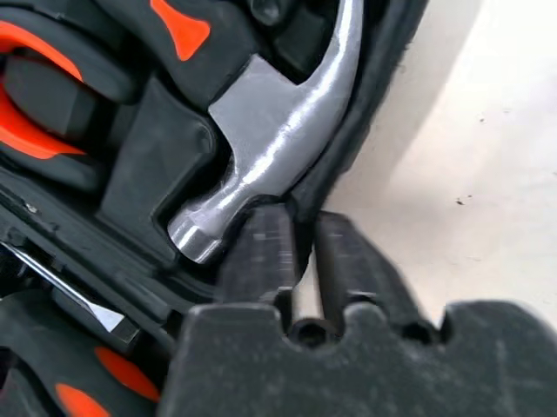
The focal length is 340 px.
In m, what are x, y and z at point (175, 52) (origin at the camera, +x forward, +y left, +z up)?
(0.107, 0.032, 0.047)

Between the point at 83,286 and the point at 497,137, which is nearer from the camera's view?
the point at 497,137

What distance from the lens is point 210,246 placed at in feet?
0.352

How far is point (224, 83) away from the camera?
0.105 meters

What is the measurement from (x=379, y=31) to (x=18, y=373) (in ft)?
0.569

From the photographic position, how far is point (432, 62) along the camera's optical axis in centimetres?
10.9

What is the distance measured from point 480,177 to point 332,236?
59mm

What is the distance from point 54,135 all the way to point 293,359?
4.89 inches

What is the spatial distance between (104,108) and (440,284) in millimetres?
132

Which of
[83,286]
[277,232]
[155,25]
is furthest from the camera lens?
[83,286]

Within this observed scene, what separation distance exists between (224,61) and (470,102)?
77 millimetres

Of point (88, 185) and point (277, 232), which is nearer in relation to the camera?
point (277, 232)

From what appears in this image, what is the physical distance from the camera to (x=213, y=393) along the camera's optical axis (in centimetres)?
4.3

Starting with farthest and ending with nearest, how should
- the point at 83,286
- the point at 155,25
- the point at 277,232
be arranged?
1. the point at 83,286
2. the point at 155,25
3. the point at 277,232

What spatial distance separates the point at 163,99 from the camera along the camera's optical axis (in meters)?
0.111

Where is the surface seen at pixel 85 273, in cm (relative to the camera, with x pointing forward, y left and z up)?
(12.6, 7.1, -2.6)

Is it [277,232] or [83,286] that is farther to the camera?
[83,286]

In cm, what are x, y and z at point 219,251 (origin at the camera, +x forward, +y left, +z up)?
(10.9, 1.8, -1.5)

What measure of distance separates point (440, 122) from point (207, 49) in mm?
77

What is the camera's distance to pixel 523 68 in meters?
0.103

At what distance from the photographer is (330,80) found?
9.5 cm

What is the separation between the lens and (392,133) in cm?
11.3

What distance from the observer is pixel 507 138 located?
0.105m
